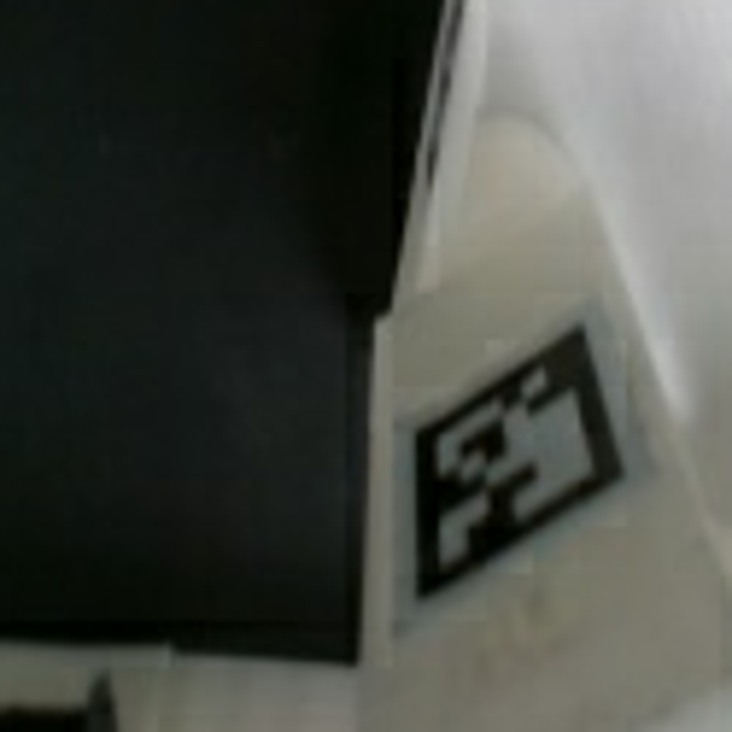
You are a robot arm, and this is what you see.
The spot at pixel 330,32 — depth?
145 mm

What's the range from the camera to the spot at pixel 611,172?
147 mm

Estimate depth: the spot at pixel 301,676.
167 mm

